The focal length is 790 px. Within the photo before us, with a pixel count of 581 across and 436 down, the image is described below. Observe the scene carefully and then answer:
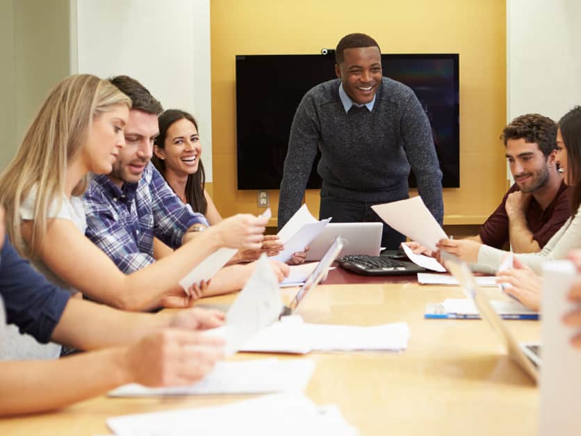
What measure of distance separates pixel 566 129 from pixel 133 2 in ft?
10.5

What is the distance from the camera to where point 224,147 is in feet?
18.3

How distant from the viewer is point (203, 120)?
508 centimetres

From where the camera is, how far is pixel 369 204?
3596 millimetres

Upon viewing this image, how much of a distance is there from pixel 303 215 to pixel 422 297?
43cm

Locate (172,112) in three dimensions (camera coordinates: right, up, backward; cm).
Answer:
(-54, 48, -366)

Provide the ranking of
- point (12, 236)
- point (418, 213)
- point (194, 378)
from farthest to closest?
point (418, 213) > point (12, 236) > point (194, 378)

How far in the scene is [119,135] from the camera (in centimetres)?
215

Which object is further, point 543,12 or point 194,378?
point 543,12

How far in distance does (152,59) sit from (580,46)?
2.67 meters

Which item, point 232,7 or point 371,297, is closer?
point 371,297

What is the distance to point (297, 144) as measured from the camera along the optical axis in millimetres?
3602

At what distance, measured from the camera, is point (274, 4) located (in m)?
5.49

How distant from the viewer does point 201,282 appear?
2118 mm

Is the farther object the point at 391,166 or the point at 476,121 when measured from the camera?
the point at 476,121

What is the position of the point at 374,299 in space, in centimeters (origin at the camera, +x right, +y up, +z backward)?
(22, -21, -203)

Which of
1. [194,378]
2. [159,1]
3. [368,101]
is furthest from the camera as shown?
[159,1]

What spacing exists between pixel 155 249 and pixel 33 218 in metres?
0.87

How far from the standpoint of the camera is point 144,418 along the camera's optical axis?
1.02 m

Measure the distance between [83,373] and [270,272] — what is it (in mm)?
288

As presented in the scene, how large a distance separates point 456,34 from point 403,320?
13.6 ft

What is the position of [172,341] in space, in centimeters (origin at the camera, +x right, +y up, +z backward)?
(-15, -16, -104)

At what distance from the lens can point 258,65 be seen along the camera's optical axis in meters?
5.43
